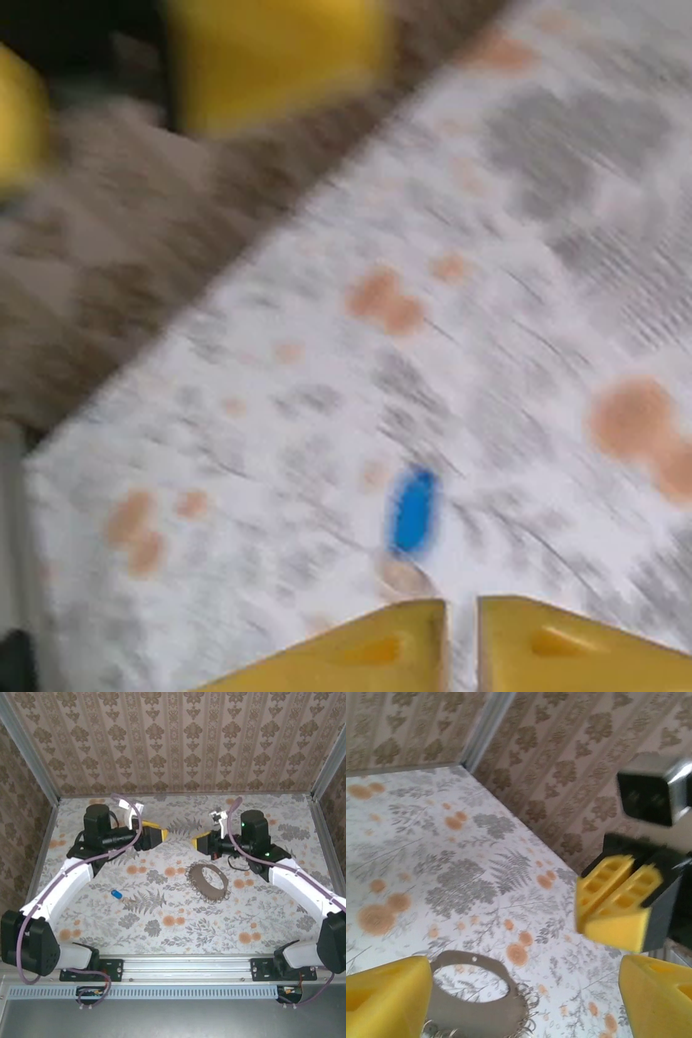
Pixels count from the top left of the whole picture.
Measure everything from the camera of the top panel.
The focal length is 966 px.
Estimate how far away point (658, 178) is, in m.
0.52
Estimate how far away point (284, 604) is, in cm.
47.3
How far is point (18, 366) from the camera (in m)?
0.73
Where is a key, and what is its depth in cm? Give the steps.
Position in the image: (412, 510)
Edges: (406, 560), (416, 467)
Span in the image = sqrt((416 - 406)^2 + (560 - 467)^2) = 94 px
Real span ≈ 4.7 cm
Distance from the camera = focal length * real span / span in the image = 966 * 4.7 / 94 = 48.3 cm
